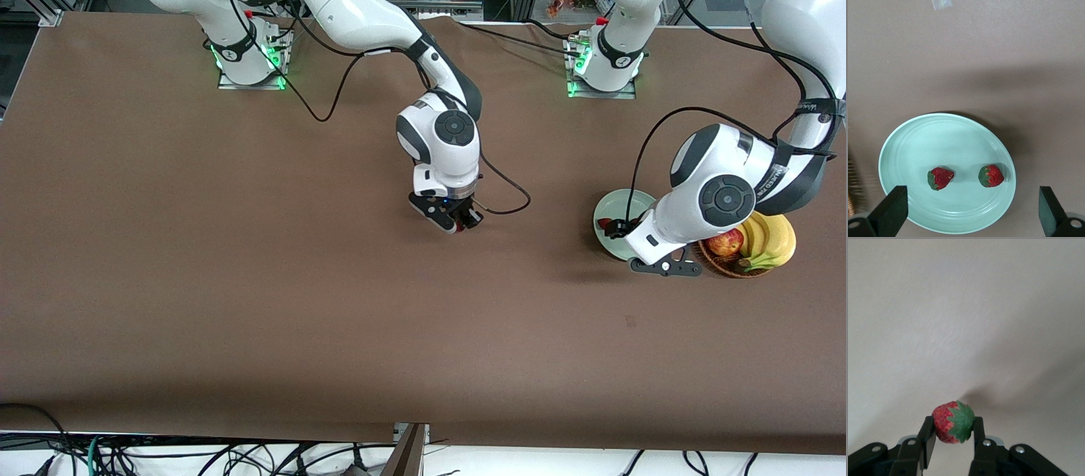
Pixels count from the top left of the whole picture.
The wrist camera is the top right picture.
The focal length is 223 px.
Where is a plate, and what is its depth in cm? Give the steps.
Location: (906, 145)
Opposite edges: (903, 123), (993, 223)
Size in pixels = √((993 − 903)² + (223 − 123)²) = 135 px
Real size ≈ 19.6 cm
Distance from the camera = focal length × real size / size in pixels = 223 × 19.6 / 135 = 32.4 cm
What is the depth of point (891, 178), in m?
0.331
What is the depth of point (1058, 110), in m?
0.295
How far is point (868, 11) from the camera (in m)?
0.279
